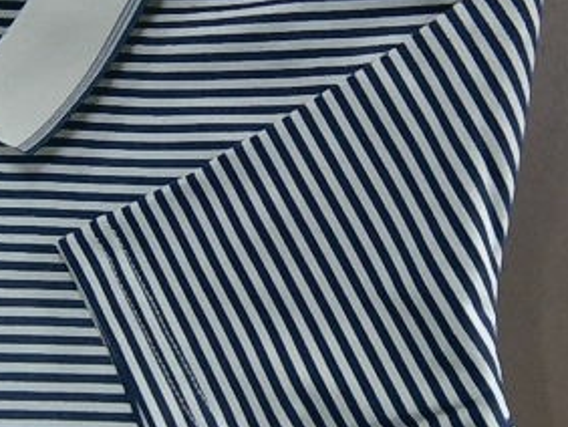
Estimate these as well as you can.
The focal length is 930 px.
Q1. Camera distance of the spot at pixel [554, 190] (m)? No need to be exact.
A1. Approx. 0.30 metres

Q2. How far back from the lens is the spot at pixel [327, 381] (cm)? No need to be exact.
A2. Approx. 29 centimetres

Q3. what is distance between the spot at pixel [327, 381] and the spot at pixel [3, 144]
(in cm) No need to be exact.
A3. Approx. 14 centimetres

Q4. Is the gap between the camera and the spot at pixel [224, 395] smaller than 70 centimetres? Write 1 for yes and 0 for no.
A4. 1

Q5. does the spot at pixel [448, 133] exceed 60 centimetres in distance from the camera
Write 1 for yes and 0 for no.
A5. 0

